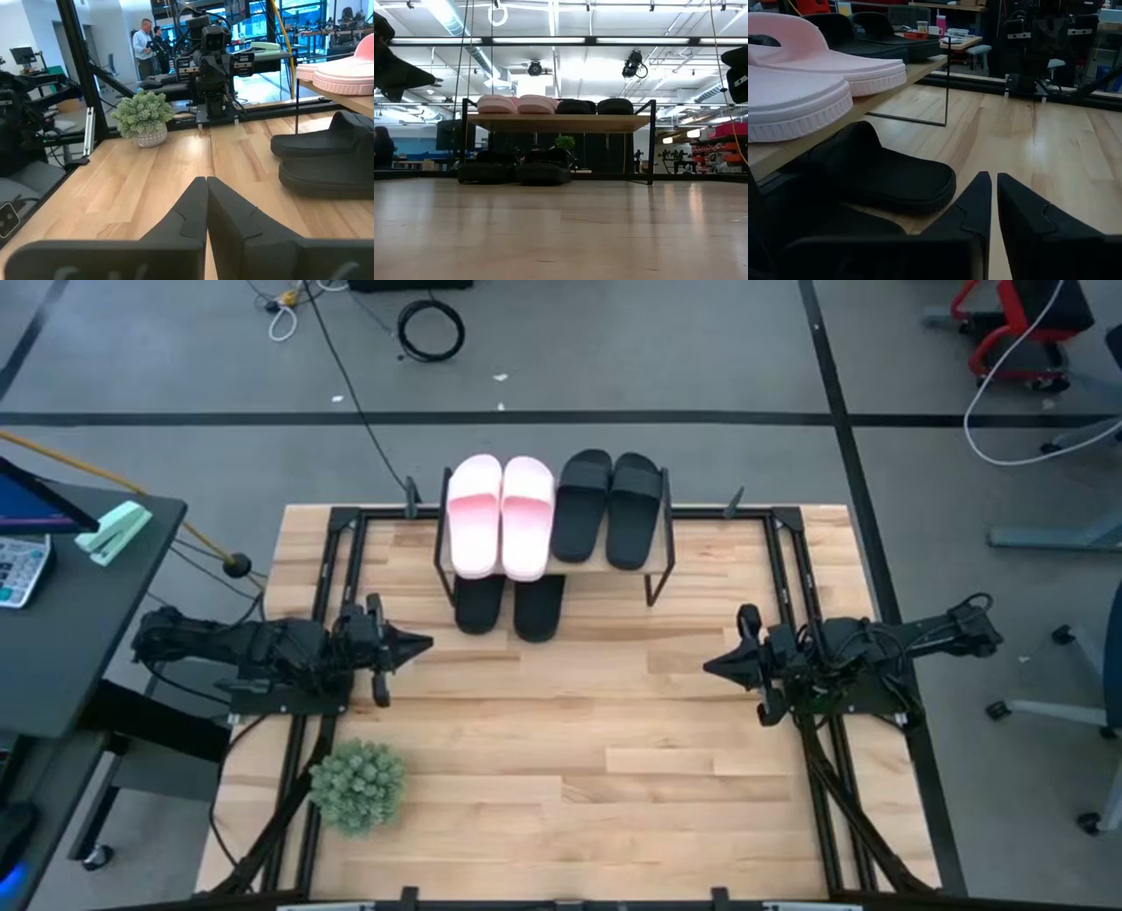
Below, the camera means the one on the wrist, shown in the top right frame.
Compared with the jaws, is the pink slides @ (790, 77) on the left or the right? Left
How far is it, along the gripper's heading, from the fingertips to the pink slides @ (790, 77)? 10.4 centimetres
